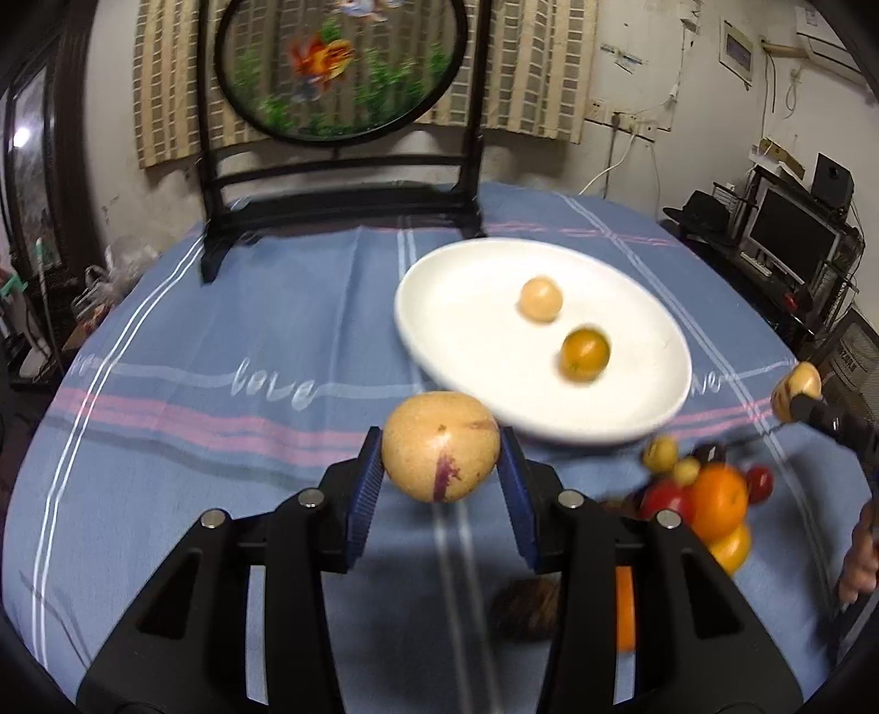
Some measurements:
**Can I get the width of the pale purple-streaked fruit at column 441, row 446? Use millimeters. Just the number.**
39

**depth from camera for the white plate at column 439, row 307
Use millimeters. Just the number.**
292

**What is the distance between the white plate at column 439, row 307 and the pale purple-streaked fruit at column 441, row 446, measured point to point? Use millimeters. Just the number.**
203

